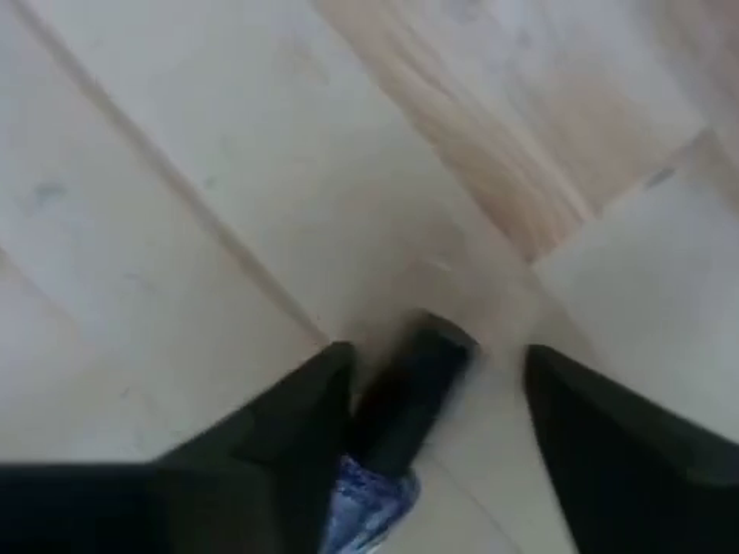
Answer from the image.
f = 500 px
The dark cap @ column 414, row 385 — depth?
About 96 mm

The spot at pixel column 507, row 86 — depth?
About 86 mm

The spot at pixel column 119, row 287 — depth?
About 104 mm

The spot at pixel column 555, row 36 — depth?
About 84 mm

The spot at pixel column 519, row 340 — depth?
About 97 mm

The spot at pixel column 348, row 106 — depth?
About 90 mm

